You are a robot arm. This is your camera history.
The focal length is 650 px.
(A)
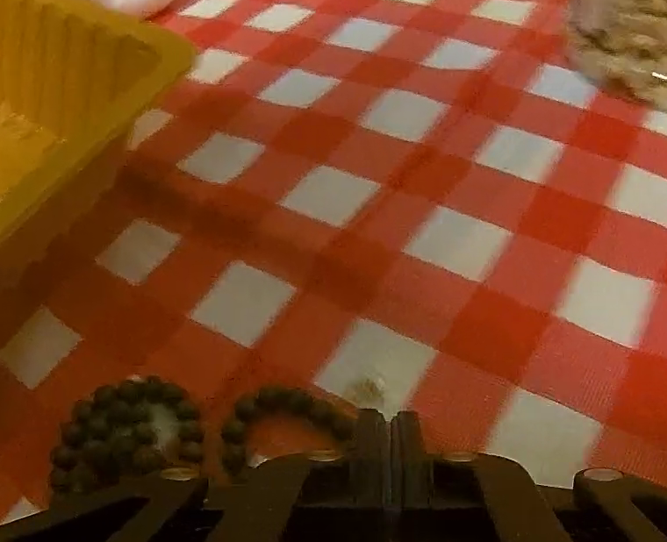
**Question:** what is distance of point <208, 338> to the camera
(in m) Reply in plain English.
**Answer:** Point <208, 338> lies at roughly 0.210 metres from the camera.

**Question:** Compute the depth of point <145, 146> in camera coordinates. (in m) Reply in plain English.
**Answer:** Seen from the camera, point <145, 146> lies at a depth of 0.282 metres.

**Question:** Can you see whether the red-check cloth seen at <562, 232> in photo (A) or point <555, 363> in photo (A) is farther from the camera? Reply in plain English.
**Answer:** Of the red-check cloth seen at <562, 232> in photo (A) and point <555, 363> in photo (A), the one sitting further away is the red-check cloth seen at <562, 232> in photo (A).

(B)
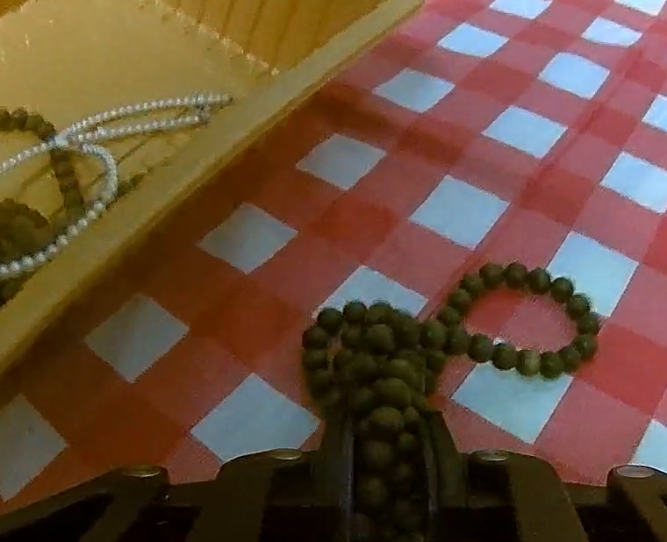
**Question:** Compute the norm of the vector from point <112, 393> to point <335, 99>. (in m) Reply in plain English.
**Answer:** From point <112, 393> to point <335, 99> it is 0.161 metres.

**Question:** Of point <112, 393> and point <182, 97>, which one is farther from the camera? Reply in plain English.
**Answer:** Of point <182, 97> and point <112, 393>, the one with the larger depth is point <182, 97>.

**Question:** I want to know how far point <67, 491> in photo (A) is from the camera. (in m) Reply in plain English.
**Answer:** Judging by eye, point <67, 491> in photo (A) is 0.173 metres from the camera.

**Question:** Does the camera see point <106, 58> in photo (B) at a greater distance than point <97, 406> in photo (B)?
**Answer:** Yes.

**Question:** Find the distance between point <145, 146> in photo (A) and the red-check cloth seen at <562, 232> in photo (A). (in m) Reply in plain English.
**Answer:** The Euclidean distance from point <145, 146> in photo (A) to the red-check cloth seen at <562, 232> in photo (A) measures 0.181 metres.

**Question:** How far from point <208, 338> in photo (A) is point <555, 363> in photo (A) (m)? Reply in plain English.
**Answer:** Point <555, 363> in photo (A) and point <208, 338> in photo (A) are 0.109 metres apart.

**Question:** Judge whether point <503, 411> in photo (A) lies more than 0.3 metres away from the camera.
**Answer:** No.

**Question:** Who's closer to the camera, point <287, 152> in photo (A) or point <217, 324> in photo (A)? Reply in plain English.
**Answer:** Checking point <287, 152> in photo (A) against point <217, 324> in photo (A), the one with less depth is point <217, 324> in photo (A).

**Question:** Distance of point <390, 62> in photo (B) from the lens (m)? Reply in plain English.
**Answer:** Point <390, 62> in photo (B) appears at a camera distance of 0.301 metres.

